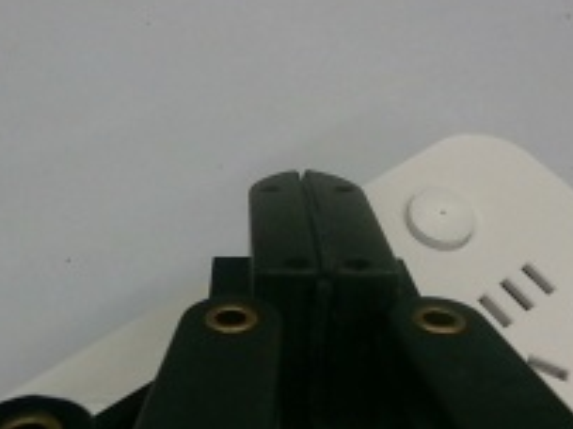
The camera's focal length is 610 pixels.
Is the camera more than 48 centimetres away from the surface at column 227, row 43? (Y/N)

N

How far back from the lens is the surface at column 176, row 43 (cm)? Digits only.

21.1

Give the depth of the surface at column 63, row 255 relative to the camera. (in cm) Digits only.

16.0

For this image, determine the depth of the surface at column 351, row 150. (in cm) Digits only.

18.7

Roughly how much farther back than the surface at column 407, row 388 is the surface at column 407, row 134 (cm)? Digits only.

12.2

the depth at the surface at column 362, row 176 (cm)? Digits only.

18.2

